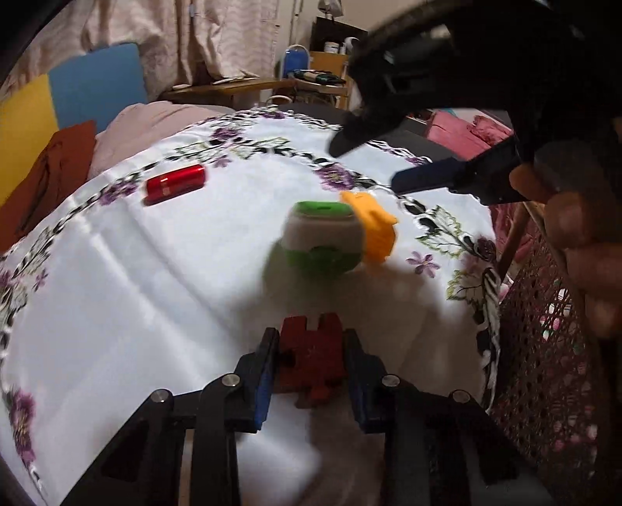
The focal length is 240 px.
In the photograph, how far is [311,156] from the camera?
30.2cm

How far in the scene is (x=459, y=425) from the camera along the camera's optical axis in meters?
0.048

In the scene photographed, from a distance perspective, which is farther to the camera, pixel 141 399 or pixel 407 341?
pixel 407 341

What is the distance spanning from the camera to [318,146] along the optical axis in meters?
0.328

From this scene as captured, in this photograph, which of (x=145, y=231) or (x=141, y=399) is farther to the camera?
(x=145, y=231)

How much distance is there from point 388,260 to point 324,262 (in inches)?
2.76

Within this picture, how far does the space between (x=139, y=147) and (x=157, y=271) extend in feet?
1.398

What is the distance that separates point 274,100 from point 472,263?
105.9cm

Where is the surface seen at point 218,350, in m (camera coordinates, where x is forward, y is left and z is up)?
(0.121, 0.050, -0.043)

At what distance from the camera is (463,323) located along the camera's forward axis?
14.5 cm

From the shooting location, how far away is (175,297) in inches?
5.52

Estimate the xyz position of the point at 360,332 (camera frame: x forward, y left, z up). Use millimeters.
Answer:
(136, -31, -36)

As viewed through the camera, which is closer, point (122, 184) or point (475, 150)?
point (122, 184)

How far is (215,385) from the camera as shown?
2.75 inches

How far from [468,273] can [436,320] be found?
0.236 feet

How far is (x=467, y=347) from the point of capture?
5.24 inches

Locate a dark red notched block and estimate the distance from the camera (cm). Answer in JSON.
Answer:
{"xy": [313, 360], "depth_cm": 10.6}

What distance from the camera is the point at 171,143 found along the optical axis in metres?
0.319
